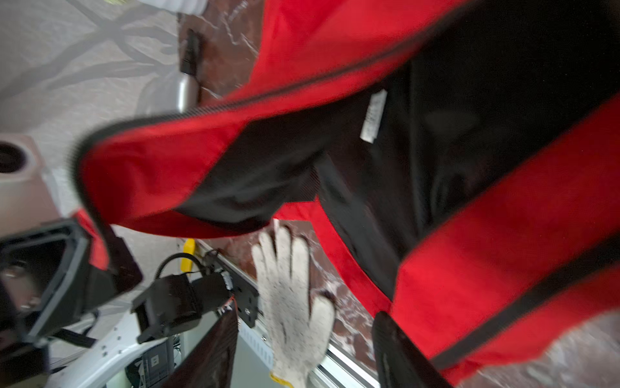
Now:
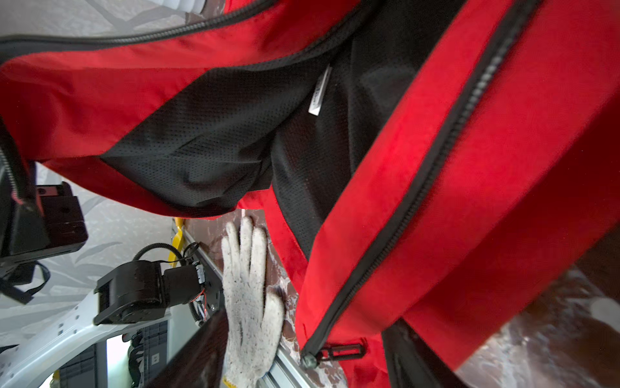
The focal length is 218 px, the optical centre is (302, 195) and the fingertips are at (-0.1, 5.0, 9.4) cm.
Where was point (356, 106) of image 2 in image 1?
[420, 142]
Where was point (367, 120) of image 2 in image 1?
[432, 153]
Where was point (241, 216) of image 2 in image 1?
[274, 226]
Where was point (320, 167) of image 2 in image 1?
[380, 191]
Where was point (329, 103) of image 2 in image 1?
[386, 133]
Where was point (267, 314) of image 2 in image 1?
[315, 314]
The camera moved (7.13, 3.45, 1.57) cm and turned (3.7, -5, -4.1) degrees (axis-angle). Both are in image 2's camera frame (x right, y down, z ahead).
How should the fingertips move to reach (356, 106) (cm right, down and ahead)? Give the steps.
Match in image 1: (420, 142)
Lens distortion: small
Corrected for the turn = (420, 142) rotated by (-3.7, 5, 4.1) degrees = (447, 164)
Parallax in x = 447 − 356 = 91 px
Pixels from centre = 447 − 302 = 145 px
Depth = (focal length × move right − pixels from centre × move ahead) / parallax = (218 × 7.13 − 145 × 1.57) / 91 = (1554.34 − 227.65) / 91 = 1326.69 / 91 = 14.6 cm
Right of the camera ≈ 3.6 cm
Down from the camera ≈ -5.6 cm
Offset = (right, down, depth) − fingertips = (3.6, -5.6, 14.6) − (-0.1, 5.0, 9.4) = (3.7, -10.6, 5.2) cm
Between the fingers? no
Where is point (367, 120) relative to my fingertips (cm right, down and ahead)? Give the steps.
Match in image 1: (432, 153)
Lens distortion: small
Corrected for the turn = (432, 153) rotated by (-3.7, 5, 4.1) degrees = (460, 176)
Parallax in x = 460 − 367 = 93 px
Pixels from centre = 460 − 302 = 158 px
Depth = (focal length × move right − pixels from centre × move ahead) / parallax = (218 × 7.13 − 158 × 1.57) / 93 = (1554.34 − 248.06) / 93 = 1306.28 / 93 = 14.0 cm
Right of the camera ≈ 4.2 cm
Down from the camera ≈ -4.5 cm
Offset = (right, down, depth) − fingertips = (4.2, -4.5, 14.0) − (-0.1, 5.0, 9.4) = (4.3, -9.5, 4.6) cm
Between the fingers? no
